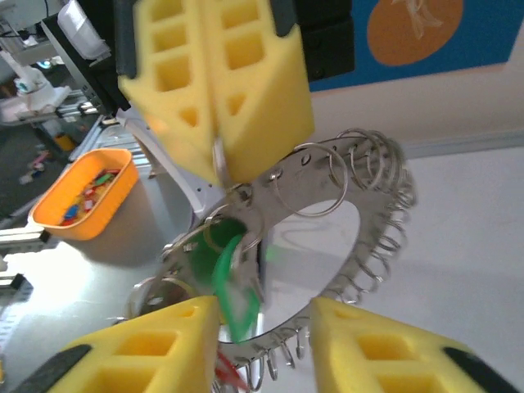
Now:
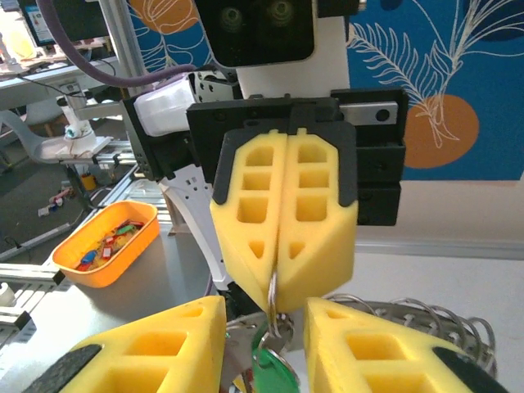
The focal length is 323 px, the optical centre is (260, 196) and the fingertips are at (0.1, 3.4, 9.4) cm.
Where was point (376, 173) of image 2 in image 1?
[320, 7]
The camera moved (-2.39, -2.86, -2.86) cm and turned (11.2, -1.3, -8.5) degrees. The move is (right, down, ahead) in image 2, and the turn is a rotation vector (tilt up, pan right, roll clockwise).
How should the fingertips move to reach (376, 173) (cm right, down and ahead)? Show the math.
Same point in image 1: (320, 7)
Lens distortion: small
Without the rotation = (320, 7) rotated by (-11.2, 1.3, 8.5) degrees = (343, 93)
Parallax in y = 93 - 173 = -80 px
Pixels from centre = 93 - 196 = -103 px
Depth = (focal length × move down - pixels from centre × move ahead) / parallax = (323 × (-2.86) - (-103) × (-2.86)) / (-80) = (-923.78 - 294.58) / (-80) = -1218.36 / (-80) = 15.2 cm
Right of the camera = (x - centre x) × depth / focal length = (376 - 260) × 15.2 / 323 = 5.5 cm
Down from the camera = (y - centre y) × depth / focal length = (173 - 196) × 15.2 / 323 = -1.1 cm
Offset = (right, down, depth) - fingertips = (5.5, -1.1, 15.2) - (0.1, 3.4, 9.4) = (5.4, -4.5, 5.8) cm
Would the fingertips close on that exact spot? no
